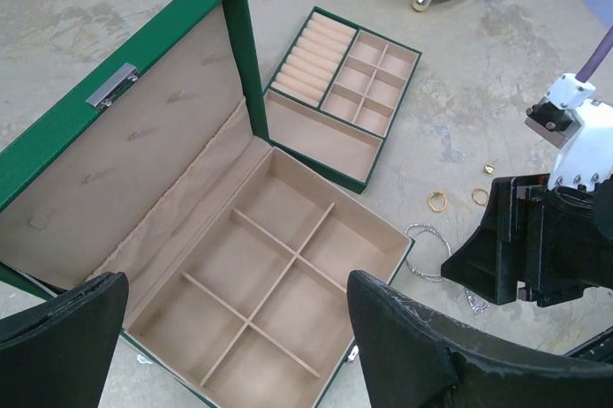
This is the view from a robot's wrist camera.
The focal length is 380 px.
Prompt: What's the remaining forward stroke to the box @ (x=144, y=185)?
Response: 12.6 cm

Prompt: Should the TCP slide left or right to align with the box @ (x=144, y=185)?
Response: Left

